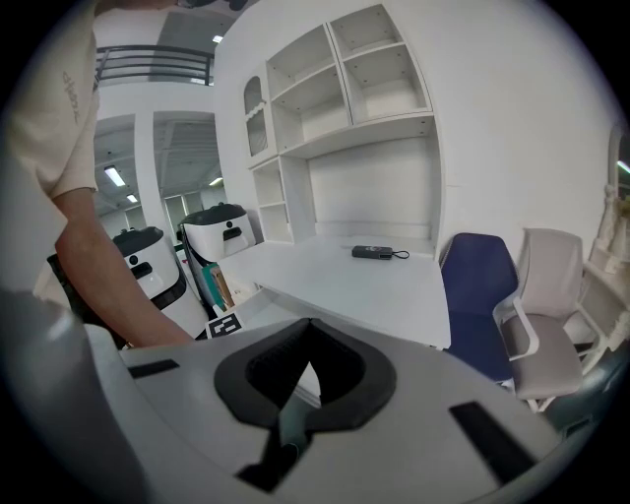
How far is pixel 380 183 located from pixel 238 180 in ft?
4.492

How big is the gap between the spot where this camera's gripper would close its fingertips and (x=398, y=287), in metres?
0.378

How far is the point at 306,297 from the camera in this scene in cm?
40.7

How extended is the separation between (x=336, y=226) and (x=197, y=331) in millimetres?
1264

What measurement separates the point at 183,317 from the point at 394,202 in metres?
1.505

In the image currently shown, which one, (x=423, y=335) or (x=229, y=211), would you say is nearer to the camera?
(x=423, y=335)

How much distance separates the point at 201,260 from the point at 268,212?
65.4cm

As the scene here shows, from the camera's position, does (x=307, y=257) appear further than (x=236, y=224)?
No

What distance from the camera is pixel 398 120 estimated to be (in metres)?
0.373

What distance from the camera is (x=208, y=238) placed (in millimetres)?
966

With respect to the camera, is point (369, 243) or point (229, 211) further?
point (229, 211)

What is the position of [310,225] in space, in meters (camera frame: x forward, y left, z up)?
(0.971, 0.013, 0.146)

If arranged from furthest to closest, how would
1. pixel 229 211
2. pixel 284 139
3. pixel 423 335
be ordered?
pixel 229 211 → pixel 284 139 → pixel 423 335

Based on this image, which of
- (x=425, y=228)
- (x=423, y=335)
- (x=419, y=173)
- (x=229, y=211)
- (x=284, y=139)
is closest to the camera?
(x=423, y=335)

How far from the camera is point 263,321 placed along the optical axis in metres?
0.495

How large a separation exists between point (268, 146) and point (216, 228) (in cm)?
69.5

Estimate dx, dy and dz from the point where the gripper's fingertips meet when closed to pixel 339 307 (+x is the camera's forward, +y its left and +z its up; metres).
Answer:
(0.246, -0.073, -0.095)

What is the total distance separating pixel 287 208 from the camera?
800 millimetres

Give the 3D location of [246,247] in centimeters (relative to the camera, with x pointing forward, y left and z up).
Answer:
(122.8, 57.1, 0.5)

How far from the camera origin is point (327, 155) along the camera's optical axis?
798 mm

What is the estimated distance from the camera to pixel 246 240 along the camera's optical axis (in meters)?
1.230

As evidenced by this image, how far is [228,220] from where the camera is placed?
1071 millimetres

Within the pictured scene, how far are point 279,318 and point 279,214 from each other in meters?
0.788

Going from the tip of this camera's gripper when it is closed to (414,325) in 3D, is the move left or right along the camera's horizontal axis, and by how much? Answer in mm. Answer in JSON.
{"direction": "right", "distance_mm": 223}

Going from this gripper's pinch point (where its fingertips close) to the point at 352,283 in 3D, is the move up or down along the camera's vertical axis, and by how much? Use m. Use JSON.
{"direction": "down", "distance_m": 0.057}

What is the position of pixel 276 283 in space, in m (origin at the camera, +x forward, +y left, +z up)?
(0.496, 0.125, -0.124)

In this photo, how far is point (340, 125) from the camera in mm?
675
